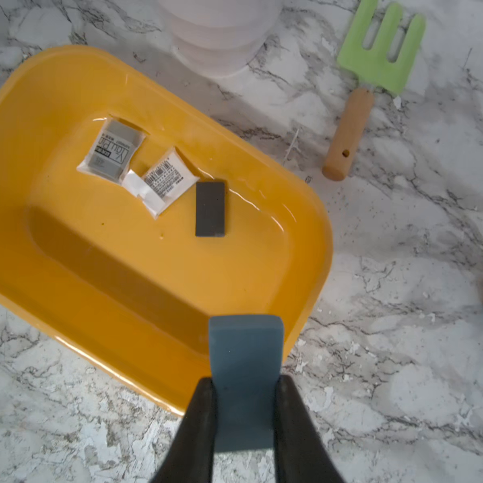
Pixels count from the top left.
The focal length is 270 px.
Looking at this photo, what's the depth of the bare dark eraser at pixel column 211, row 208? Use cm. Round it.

23 centimetres.

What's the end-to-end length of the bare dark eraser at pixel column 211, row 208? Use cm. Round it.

5 centimetres.

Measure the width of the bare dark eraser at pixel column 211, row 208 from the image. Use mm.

25 millimetres.

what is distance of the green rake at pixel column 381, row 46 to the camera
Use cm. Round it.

26 centimetres.

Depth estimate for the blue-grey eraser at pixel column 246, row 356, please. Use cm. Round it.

9 centimetres.

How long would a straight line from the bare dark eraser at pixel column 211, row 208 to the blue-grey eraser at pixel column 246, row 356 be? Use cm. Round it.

16 centimetres.

